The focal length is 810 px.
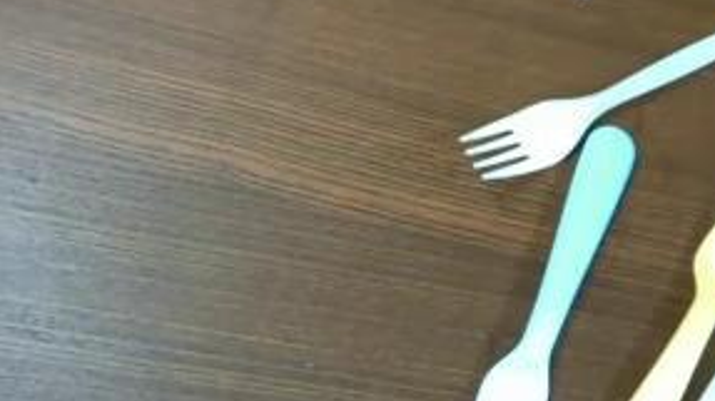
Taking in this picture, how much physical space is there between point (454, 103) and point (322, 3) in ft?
0.232

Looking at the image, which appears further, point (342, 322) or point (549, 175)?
point (549, 175)

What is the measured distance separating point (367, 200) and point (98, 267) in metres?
0.101

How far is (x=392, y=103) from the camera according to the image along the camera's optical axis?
335 millimetres

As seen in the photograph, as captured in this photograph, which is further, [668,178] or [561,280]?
[668,178]

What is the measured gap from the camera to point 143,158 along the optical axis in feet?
1.064

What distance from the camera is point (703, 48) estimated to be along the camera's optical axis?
1.143 ft

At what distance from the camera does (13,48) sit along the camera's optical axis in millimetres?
335

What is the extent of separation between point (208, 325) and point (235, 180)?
0.056 metres

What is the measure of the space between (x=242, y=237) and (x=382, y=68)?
0.297 feet

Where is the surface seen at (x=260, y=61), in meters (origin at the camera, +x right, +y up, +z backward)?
(-0.038, 0.057, -0.338)

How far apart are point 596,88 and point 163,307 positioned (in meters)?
0.197

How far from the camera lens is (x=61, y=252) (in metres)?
0.312

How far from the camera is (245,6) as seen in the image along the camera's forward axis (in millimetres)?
345

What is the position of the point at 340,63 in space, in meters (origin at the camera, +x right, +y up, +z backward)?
(-0.006, 0.057, -0.339)

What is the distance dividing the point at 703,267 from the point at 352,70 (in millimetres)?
166

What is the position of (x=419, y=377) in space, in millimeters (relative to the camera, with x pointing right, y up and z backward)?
(24, -66, -304)

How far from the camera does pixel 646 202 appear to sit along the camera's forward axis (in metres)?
0.327

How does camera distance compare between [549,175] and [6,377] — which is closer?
[6,377]

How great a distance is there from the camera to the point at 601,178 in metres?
0.323

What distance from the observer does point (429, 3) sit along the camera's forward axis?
13.76 inches
